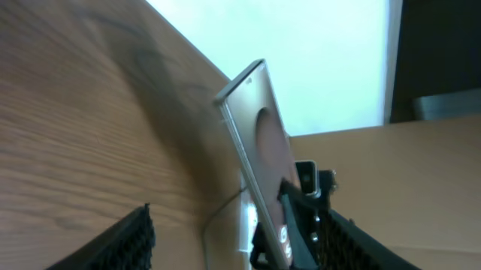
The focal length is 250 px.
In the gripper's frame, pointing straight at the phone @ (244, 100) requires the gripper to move up.
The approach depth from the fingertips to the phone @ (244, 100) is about 3.1 inches.
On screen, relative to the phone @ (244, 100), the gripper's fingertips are lower.
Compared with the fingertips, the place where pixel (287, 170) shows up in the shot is higher.
